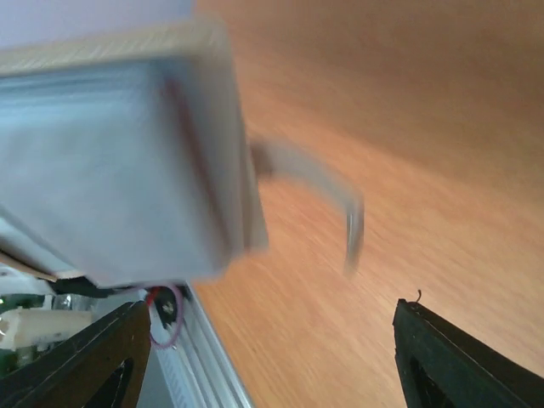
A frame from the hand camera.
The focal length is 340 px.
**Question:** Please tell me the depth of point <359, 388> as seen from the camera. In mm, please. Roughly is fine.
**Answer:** Roughly 225 mm.

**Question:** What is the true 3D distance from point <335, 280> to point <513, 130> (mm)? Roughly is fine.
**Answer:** About 149 mm apart.

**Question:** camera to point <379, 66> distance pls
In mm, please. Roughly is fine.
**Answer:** I'd say 253 mm.

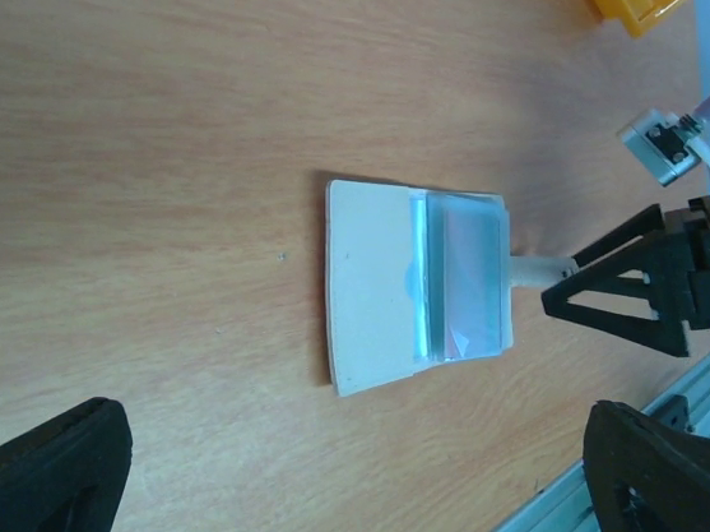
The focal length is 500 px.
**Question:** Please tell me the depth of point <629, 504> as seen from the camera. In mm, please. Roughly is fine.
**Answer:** Roughly 83 mm.

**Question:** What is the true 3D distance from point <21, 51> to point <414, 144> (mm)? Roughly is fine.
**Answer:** About 194 mm apart.

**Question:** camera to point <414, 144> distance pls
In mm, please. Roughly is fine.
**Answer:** I'd say 290 mm.

